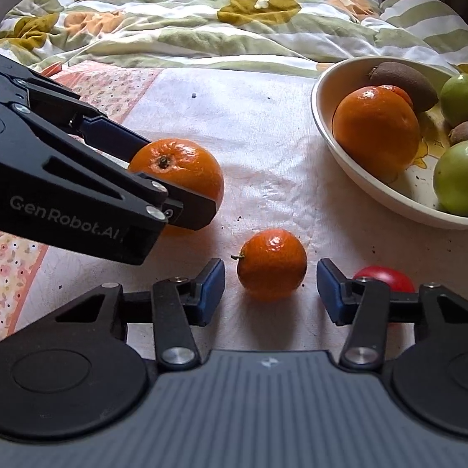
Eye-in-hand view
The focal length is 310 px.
**Looking at the small mandarin, how wide is it (millimetres)? Return JSON.**
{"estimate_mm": 31}

**What's farther from the viewpoint: the cream bowl or the small mandarin? Return JSON.**
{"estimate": "cream bowl"}

**How far from the camera would you say the flowered quilt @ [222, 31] is (millimetres)? Return JSON.**
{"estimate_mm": 744}

